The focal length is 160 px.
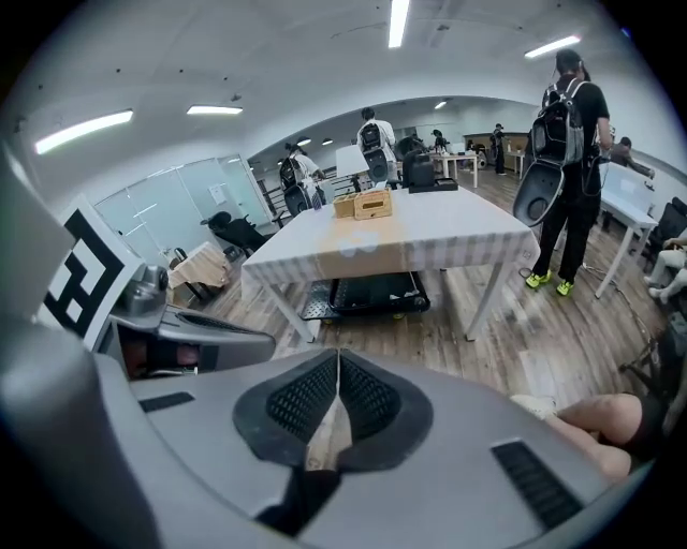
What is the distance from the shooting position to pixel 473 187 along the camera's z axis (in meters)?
2.846

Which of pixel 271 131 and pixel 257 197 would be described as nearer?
pixel 271 131

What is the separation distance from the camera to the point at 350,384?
0.090 m

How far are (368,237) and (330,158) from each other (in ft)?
15.674

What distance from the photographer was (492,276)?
0.566 meters

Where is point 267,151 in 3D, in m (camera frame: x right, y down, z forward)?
(-2.222, -3.619, 3.983)

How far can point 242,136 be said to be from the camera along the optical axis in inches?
133.56

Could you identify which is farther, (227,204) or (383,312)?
(227,204)

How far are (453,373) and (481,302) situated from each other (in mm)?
431

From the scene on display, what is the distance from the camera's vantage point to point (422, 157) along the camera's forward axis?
0.810 metres

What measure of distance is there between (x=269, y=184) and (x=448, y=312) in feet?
18.565

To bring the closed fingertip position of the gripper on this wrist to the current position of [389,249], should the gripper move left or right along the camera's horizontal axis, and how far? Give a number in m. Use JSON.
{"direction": "right", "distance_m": 0.167}

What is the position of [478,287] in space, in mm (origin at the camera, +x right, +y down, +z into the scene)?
(1118, 134, 1096)

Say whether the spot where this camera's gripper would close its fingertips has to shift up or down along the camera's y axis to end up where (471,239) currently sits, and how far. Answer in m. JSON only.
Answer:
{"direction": "up", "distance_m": 0.157}

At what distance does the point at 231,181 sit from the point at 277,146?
172.4 cm

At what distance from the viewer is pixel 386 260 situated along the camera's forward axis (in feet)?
1.829

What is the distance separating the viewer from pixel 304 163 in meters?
2.115

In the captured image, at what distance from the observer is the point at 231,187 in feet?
11.153

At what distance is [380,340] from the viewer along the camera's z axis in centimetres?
103.6

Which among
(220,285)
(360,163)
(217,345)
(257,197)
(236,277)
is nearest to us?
(217,345)

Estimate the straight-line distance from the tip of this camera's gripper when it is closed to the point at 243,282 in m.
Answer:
0.826

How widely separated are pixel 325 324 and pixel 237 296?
1.517m

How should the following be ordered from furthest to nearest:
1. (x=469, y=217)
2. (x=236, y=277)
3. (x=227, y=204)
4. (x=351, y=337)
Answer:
(x=227, y=204), (x=236, y=277), (x=351, y=337), (x=469, y=217)

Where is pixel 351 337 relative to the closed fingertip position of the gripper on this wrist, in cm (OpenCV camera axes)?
(7.8, 42.1, 101.2)

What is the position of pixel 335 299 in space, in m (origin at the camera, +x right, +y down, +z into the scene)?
(-0.046, 0.209, 1.189)

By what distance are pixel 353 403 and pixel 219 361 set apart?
0.102m

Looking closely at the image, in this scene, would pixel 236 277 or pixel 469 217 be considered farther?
pixel 236 277
